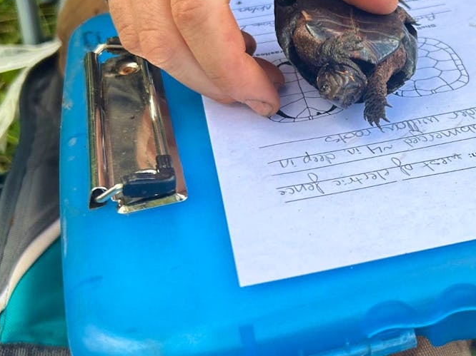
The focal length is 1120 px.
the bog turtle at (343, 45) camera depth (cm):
52.9
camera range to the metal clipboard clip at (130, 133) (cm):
50.9
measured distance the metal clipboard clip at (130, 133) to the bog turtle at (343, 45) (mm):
106
